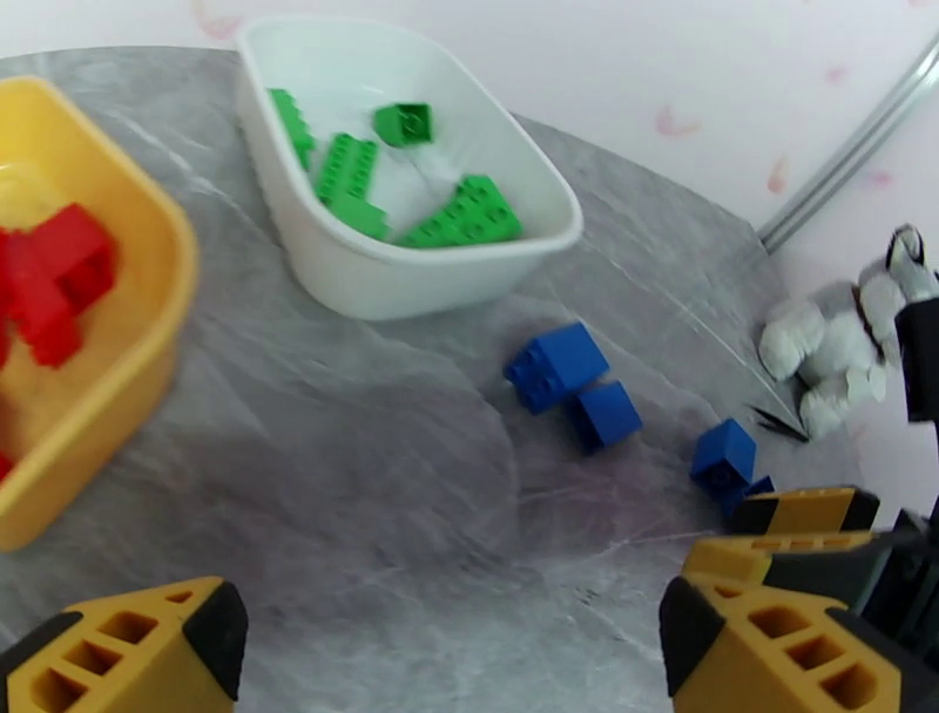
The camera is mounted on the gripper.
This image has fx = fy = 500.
Query: Using only one horizontal arrow key, which one, left or right, walks a crosshair from the blue brick seen at (725, 454) onto the red lego seen at (73, 246)?
A) right
B) left
Result: B)
Query: Reading the image from its top edge downward, does the red lego seen at (73, 246) come before the blue lego seen at (562, 360)?
A) yes
B) no
Result: A)
Query: If the arm slides the blue lego seen at (562, 360) to the left in the image, does that move it away from or toward the red lego seen at (73, 246)?
A) toward
B) away from
Result: A)
Query: With x increasing rightward, is the step dx from the blue brick seen at (725, 454) to the image centre positive?
A) yes
B) no
Result: B)
Query: With only the camera's flash as light, would the blue lego seen at (562, 360) receive less flash light than the red lego seen at (73, 246)?
A) yes
B) no
Result: A)
